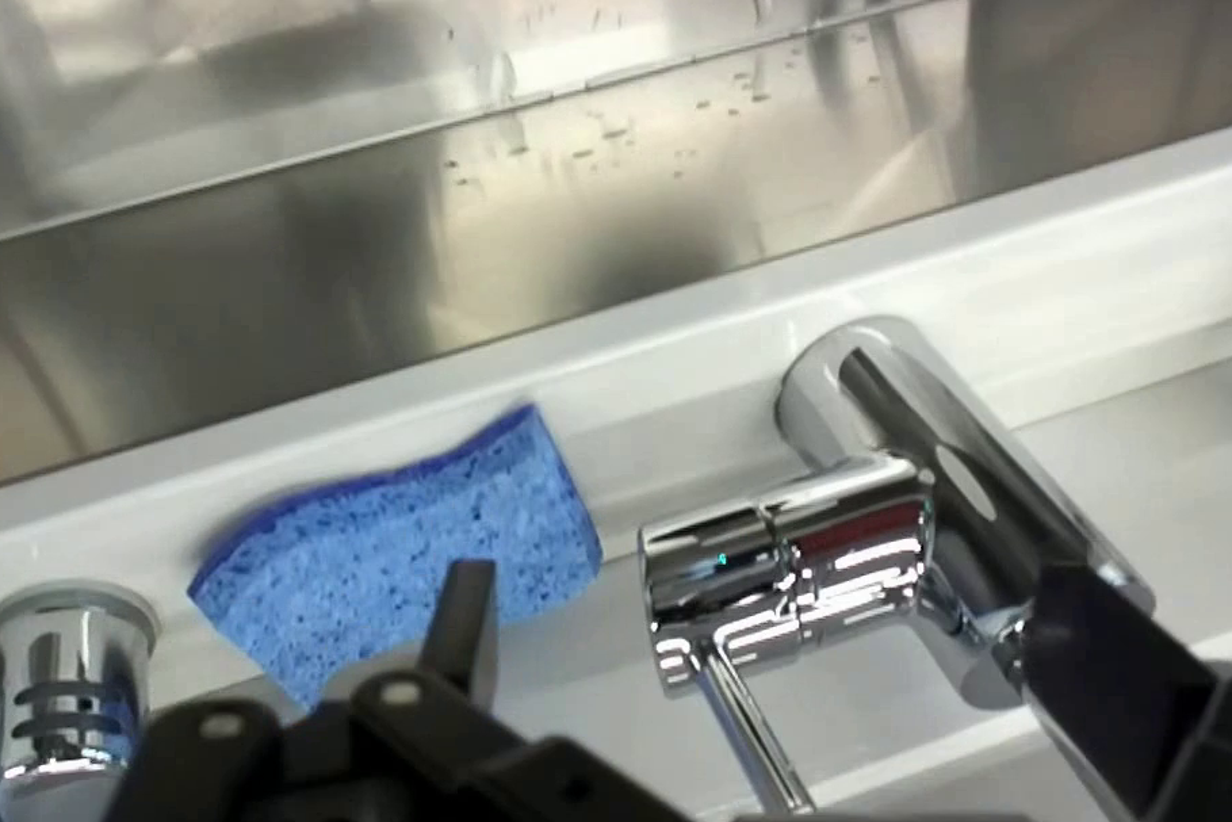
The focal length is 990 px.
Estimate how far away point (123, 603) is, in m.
0.285
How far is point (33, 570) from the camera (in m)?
0.273
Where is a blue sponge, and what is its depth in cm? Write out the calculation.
Pixel: (316, 587)
Edges: (223, 634), (575, 488)
Size in the image = sqrt((575 - 223)**2 + (634 - 488)**2) = 381 px
Real size ~ 10.7 cm
Distance from the camera = focal length * real size / size in the image = 990 * 10.7 / 381 = 27.8 cm
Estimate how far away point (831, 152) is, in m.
0.412
